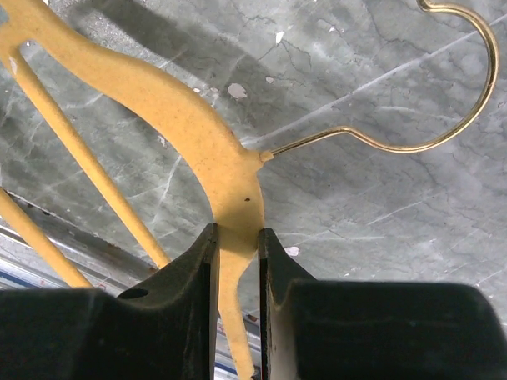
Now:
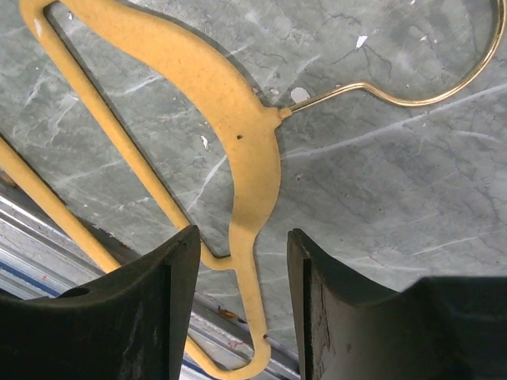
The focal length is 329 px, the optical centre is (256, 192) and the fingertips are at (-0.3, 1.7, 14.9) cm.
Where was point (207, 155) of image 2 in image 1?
[166, 152]
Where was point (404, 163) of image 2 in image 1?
[340, 141]
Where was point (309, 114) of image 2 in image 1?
[248, 106]
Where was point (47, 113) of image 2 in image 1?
[22, 130]
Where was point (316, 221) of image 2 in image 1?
[274, 202]
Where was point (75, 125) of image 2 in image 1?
[47, 138]
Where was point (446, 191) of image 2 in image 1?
[383, 162]
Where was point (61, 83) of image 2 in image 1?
[29, 102]
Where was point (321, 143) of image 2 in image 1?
[264, 131]
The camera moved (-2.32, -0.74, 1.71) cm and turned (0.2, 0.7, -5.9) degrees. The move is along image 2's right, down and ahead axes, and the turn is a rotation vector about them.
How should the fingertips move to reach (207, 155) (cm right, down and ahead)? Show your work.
In image 1: (166, 152)
Lens distortion: small
Corrected for the turn = (166, 152) rotated by (-0.2, -0.7, 5.9) degrees = (166, 144)
Disparity in x = 166 - 207 = -41 px
Pixels from centre = 166 - 256 = -90 px
Depth = (focal length · move right - pixels from centre · move ahead) / disparity = (329 · (-2.32) - (-90) · 1.71) / (-41) = (-763.28 - (-153.9)) / (-41) = -609.38 / (-41) = 14.9 cm
Right of the camera = (x - centre x) · depth / focal length = (207 - 256) · 14.9 / 329 = -2.2 cm
Down from the camera = (y - centre y) · depth / focal length = (155 - 192) · 14.9 / 329 = -1.7 cm
Offset = (right, down, depth) - fingertips = (-2.2, -1.7, 14.9) - (-0.3, 1.7, 14.9) = (-1.9, -3.4, 0.0) cm
Between the fingers? no
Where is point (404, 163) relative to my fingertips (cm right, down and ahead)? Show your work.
In image 1: (340, 141)
Lens distortion: small
Corrected for the turn = (340, 141) rotated by (-0.2, -0.7, 5.9) degrees = (340, 151)
Disparity in x = 340 - 404 = -64 px
Pixels from centre = 340 - 256 = 84 px
Depth = (focal length · move right - pixels from centre · move ahead) / disparity = (329 · (-2.32) - 84 · 1.71) / (-64) = (-763.28 - 143.64) / (-64) = -906.92 / (-64) = 14.2 cm
Right of the camera = (x - centre x) · depth / focal length = (404 - 256) · 14.2 / 329 = 6.4 cm
Down from the camera = (y - centre y) · depth / focal length = (163 - 192) · 14.2 / 329 = -1.3 cm
Offset = (right, down, depth) - fingertips = (6.4, -1.3, 14.2) - (-0.3, 1.7, 14.9) = (6.7, -3.0, -0.7) cm
Between the fingers? no
